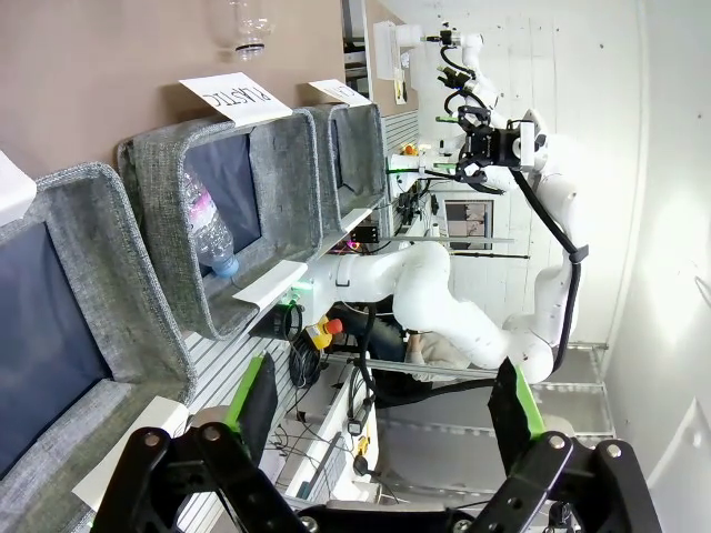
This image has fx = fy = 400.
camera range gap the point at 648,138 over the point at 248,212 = 6 feet
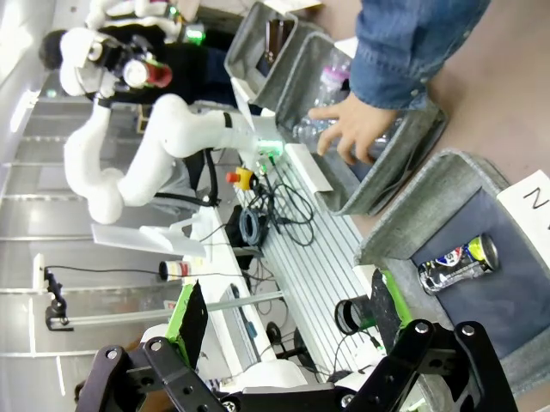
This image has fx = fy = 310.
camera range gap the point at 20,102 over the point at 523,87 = 9 feet
